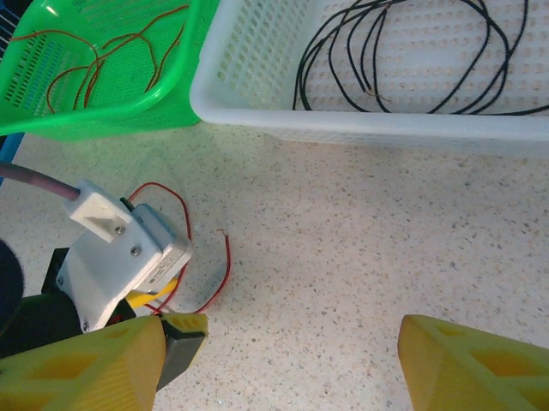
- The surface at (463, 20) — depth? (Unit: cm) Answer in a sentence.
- From the viewpoint of this photo, the surface at (463, 20) is 31.0 cm away.
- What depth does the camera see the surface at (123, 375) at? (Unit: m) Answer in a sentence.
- The range from the camera to the surface at (123, 375) is 0.072 m.
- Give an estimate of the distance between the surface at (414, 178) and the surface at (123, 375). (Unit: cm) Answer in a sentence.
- Measured point to point, the surface at (414, 178) and the surface at (123, 375) are 27.5 cm apart.
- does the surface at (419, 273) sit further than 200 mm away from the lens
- Yes.
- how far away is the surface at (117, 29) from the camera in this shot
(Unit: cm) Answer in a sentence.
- The surface at (117, 29) sits 55.4 cm from the camera.
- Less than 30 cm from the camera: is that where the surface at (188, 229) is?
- No.
